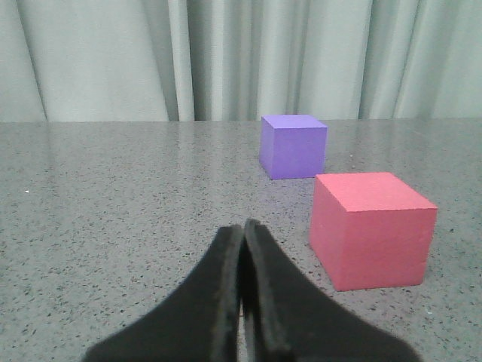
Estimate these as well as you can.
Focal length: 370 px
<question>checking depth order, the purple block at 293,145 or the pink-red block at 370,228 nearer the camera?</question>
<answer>The pink-red block</answer>
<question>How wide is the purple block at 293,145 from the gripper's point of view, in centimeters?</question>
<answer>Roughly 7.9 cm</answer>
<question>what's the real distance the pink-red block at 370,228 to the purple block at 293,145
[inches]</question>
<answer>Roughly 7.3 in</answer>
